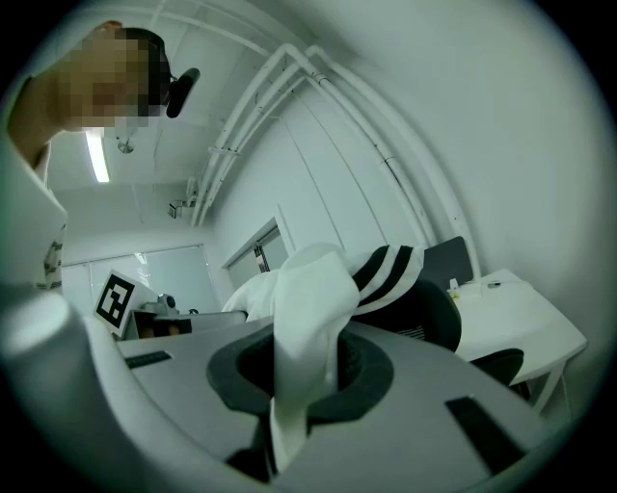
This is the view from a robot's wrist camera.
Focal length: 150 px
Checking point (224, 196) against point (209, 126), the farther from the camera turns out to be point (224, 196).
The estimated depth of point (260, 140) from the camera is 1.5 m.
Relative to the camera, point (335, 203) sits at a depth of 1.1 m.
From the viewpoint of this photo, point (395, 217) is 0.8 m away.
